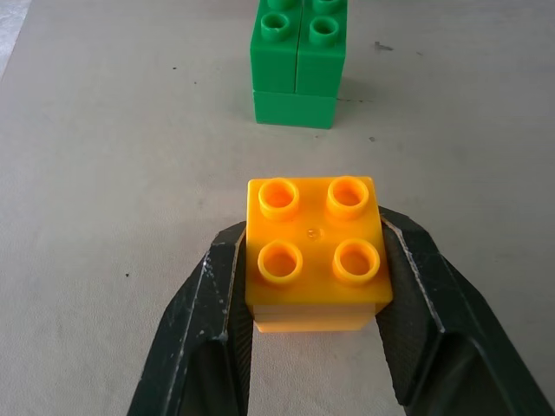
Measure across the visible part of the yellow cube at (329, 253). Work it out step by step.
True span ≈ 3.3 cm
Opposite edges: (246, 256), (385, 252)
Span in the image = √((385 − 246)² + (256 − 252)²) = 139 px
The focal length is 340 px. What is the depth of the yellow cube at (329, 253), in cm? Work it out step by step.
Depth = focal length × true span / span in the image = 340 × 3.3 / 139 = 8.1 cm
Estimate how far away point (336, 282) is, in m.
0.077
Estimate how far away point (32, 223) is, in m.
0.128
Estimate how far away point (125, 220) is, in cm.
12.7
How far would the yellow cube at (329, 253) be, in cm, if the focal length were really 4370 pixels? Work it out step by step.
Depth = focal length × true span / span in the image = 4370 × 3.3 / 139 = 103.7 cm
